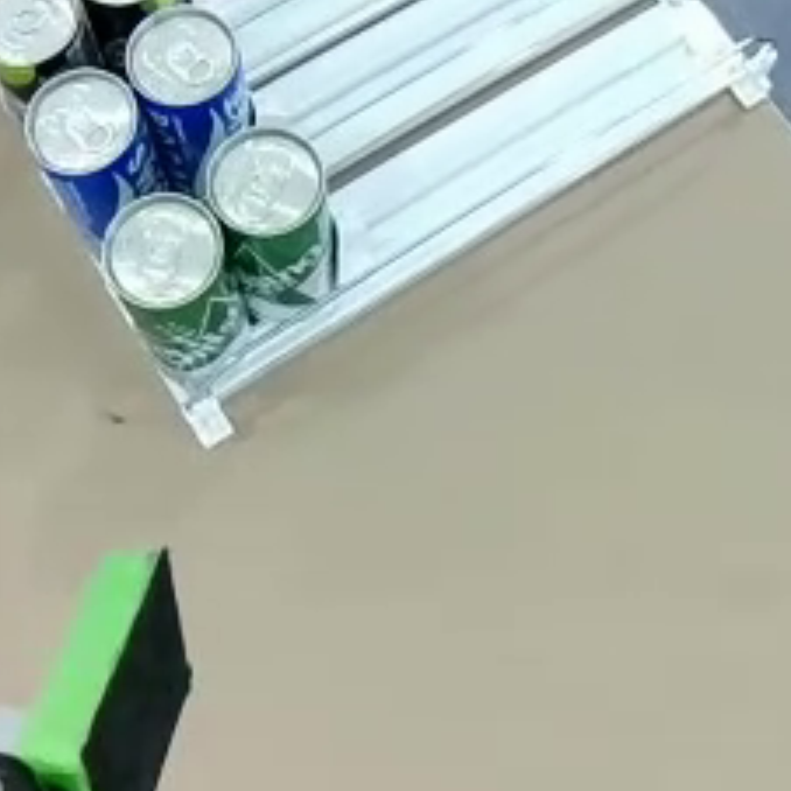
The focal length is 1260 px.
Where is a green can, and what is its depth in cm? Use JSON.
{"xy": [166, 274], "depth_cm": 51.5}
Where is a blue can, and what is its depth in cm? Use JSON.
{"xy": [82, 127], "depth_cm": 53.4}
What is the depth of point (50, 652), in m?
0.59
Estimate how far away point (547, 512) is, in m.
0.63
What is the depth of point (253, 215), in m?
0.53
